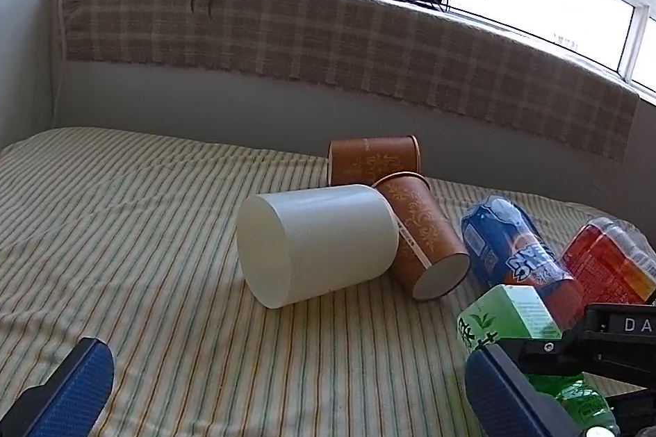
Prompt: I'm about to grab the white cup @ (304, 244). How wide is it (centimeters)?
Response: Roughly 6.7 cm.

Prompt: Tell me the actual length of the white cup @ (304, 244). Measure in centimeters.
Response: Roughly 10.8 cm.

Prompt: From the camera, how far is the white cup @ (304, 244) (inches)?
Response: Roughly 9.8 in.

